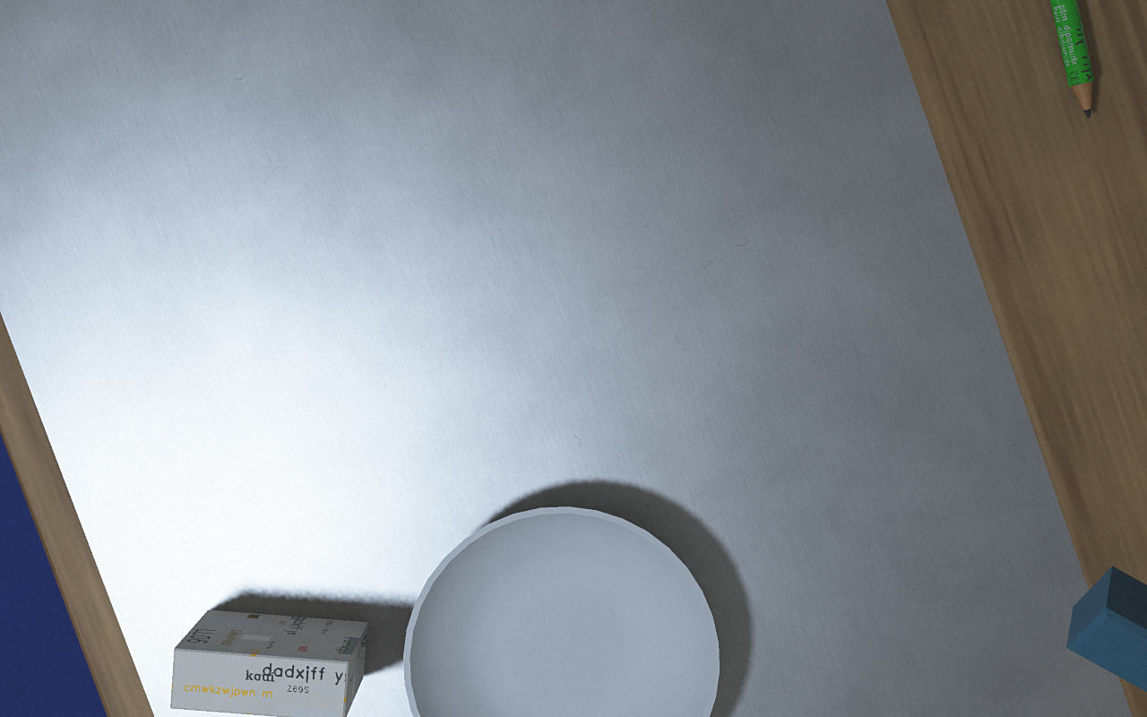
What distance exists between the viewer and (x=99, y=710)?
189.3cm

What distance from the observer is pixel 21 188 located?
948 mm

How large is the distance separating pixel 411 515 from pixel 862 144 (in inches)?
10.56

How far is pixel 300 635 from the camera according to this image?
3.027 ft

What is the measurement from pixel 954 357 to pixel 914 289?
37 millimetres

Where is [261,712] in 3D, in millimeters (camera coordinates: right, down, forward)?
(-133, 150, 881)

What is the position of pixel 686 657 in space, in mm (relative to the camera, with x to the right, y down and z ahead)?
(52, 136, 946)

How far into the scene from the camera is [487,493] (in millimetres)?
959

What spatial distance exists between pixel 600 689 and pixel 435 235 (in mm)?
224

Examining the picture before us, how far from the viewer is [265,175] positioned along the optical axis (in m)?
0.95

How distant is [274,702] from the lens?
2.889 ft

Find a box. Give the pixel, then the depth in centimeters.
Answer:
(269,665), 87.9 centimeters

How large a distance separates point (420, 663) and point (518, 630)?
0.05 metres

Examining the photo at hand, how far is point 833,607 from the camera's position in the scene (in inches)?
37.93

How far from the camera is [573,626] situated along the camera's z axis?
960 millimetres
